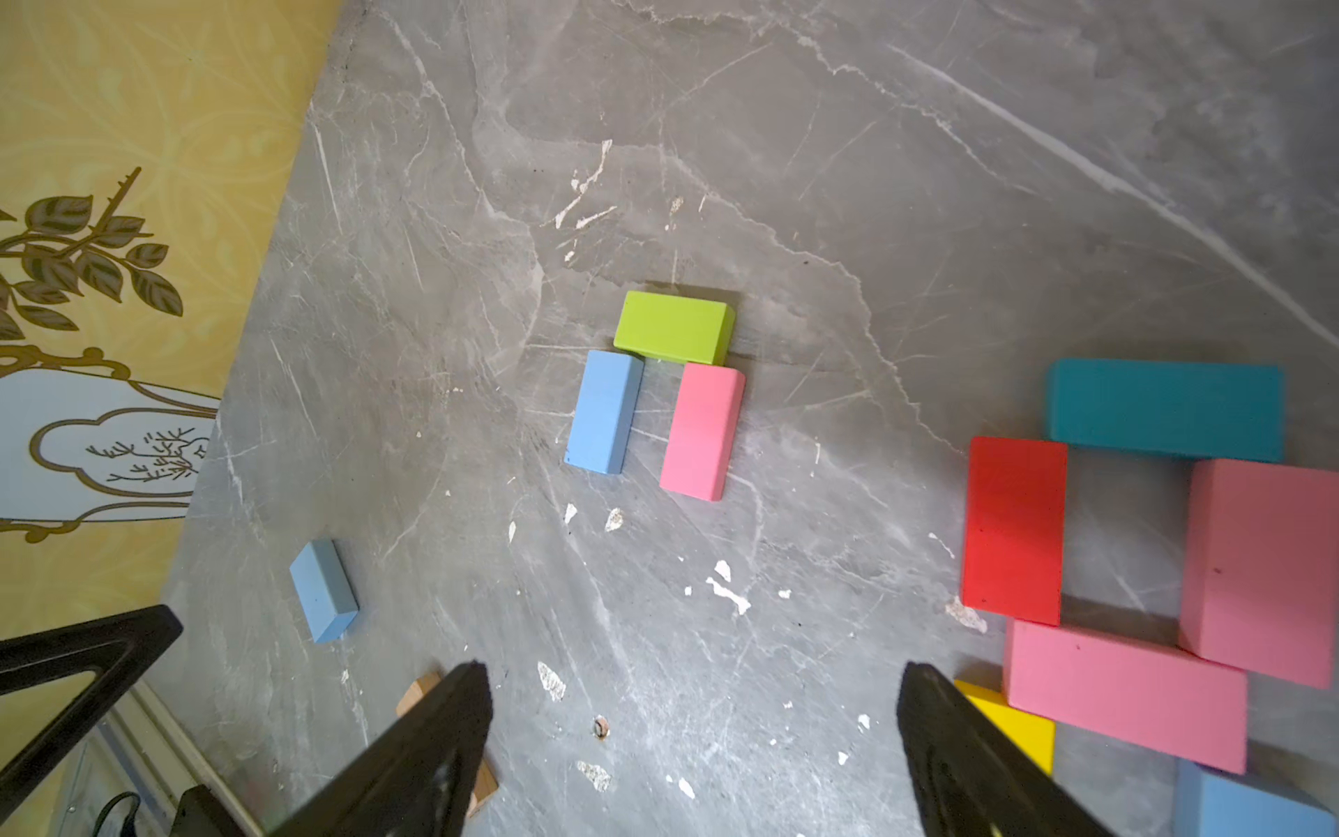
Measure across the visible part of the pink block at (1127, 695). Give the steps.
Physical size ~ 3.0 cm
Edge pixels: (1115, 737), (1143, 642)
Apparent size = sqrt((1143 - 1115)**2 + (737 - 642)**2) = 99 px
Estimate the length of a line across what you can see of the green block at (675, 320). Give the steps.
Physical size ~ 3.1 cm
Edge pixels: (670, 360), (679, 296)
Apparent size = sqrt((679 - 670)**2 + (360 - 296)**2) = 65 px
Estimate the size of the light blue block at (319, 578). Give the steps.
Physical size ~ 6.2 cm
Edge pixels: (308, 544), (340, 635)
Apparent size = sqrt((340 - 308)**2 + (635 - 544)**2) = 96 px
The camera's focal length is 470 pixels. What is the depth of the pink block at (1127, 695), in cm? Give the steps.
Depth = focal length * physical size / apparent size = 470 * 3.0 / 99 = 14.2 cm
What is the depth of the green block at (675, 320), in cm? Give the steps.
Depth = focal length * physical size / apparent size = 470 * 3.1 / 65 = 22.4 cm
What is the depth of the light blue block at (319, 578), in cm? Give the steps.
Depth = focal length * physical size / apparent size = 470 * 6.2 / 96 = 30.4 cm
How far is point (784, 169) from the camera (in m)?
0.241
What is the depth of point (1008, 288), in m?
0.195
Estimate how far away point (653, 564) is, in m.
0.239
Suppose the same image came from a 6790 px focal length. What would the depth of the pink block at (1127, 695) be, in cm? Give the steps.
Depth = focal length * physical size / apparent size = 6790 * 3.0 / 99 = 205.8 cm
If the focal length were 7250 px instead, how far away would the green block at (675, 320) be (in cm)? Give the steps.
Depth = focal length * physical size / apparent size = 7250 * 3.1 / 65 = 345.8 cm
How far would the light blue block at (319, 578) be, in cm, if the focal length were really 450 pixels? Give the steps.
Depth = focal length * physical size / apparent size = 450 * 6.2 / 96 = 29.1 cm
